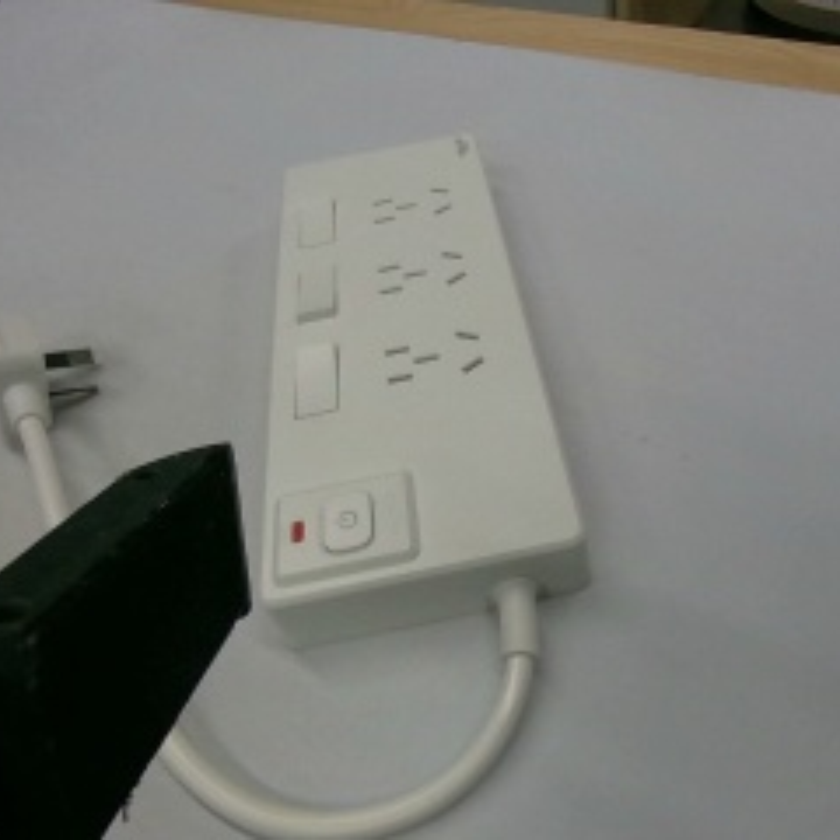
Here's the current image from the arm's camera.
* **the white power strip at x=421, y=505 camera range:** 20.6 centimetres
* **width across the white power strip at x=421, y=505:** 8.2 centimetres
